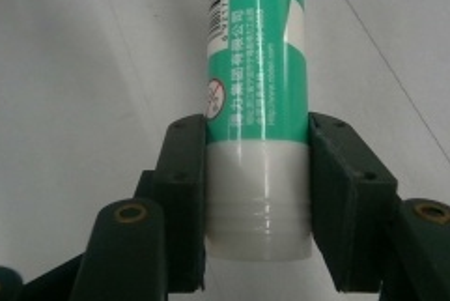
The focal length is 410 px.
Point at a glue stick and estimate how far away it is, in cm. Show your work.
Location: (256, 103)
Opposite edges: (210, 80), (305, 80)
Span in pixels = 305 - 210 = 95 px
Real span ≈ 1.9 cm
Depth = focal length · real span / span in pixels = 410 · 1.9 / 95 = 8.2 cm
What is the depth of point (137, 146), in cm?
15.8
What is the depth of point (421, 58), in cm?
15.5
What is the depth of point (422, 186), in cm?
14.1
